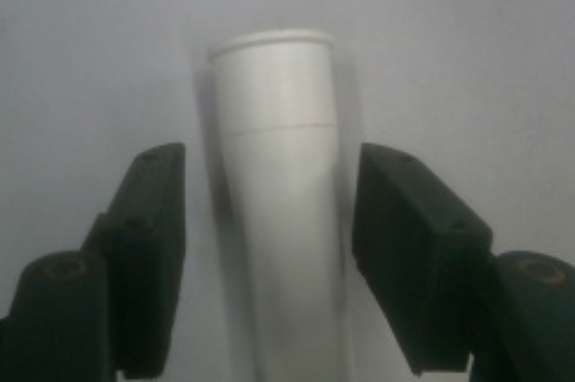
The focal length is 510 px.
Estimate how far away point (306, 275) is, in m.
0.096
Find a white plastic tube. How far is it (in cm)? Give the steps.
Pixel: (271, 66)
Edges: (242, 234), (340, 227)
Span in the image = sqrt((340 - 242)**2 + (234 - 227)**2) = 98 px
Physical span ~ 1.9 cm
Distance from the camera = focal length * physical span / span in the image = 510 * 1.9 / 98 = 9.9 cm
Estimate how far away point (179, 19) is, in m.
0.123
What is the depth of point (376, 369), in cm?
11.5
